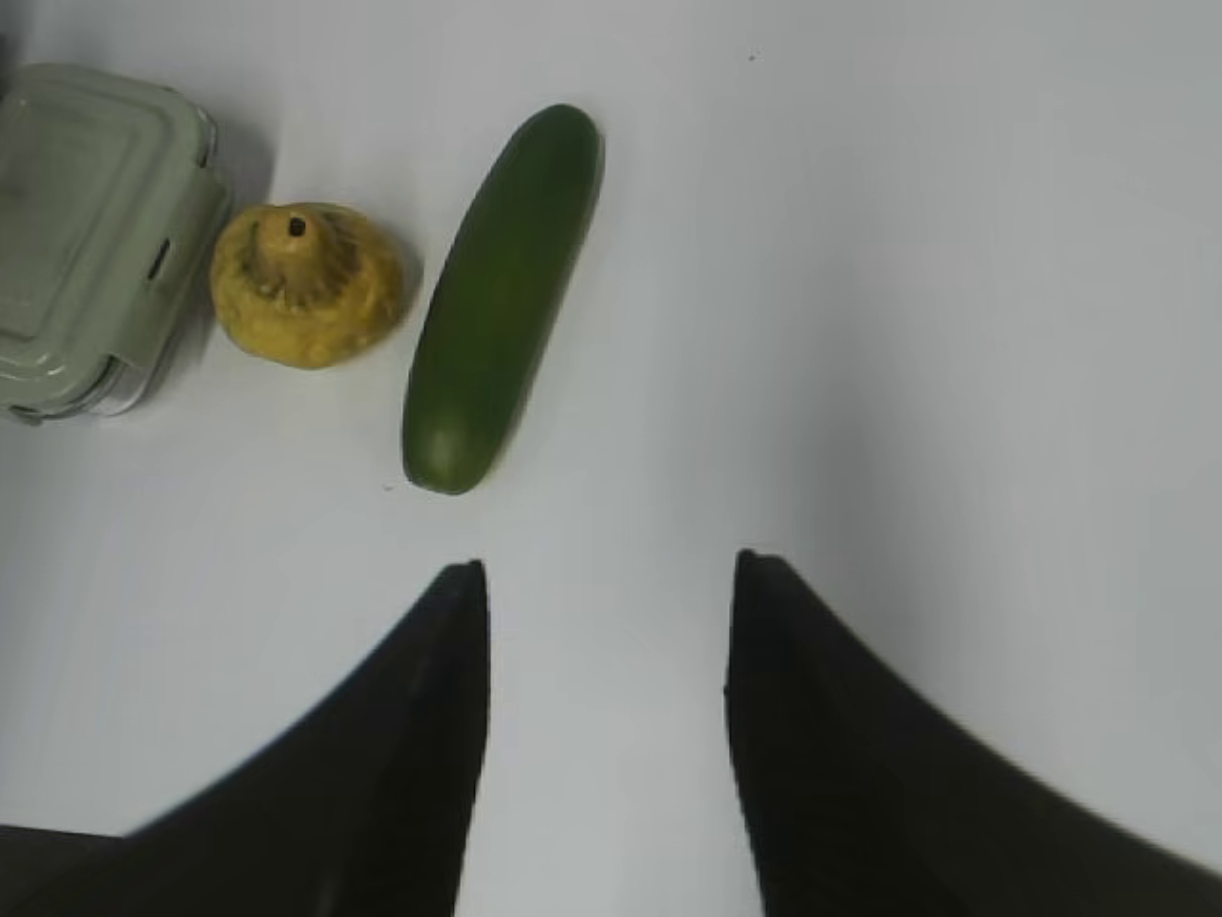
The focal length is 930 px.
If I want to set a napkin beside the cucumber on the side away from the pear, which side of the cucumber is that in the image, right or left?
right
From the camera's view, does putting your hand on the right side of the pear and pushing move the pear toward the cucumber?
no
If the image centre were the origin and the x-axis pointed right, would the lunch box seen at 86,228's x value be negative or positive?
negative
